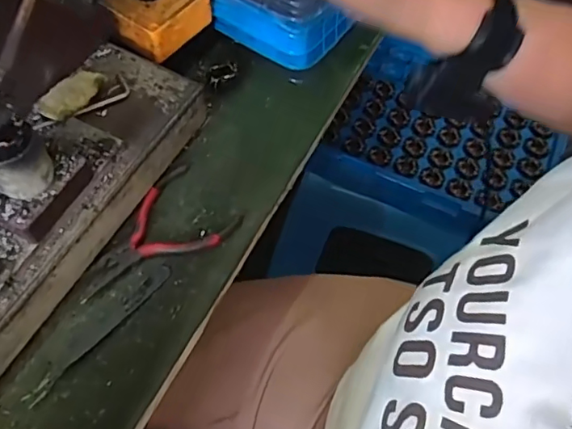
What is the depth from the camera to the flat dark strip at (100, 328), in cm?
36.4
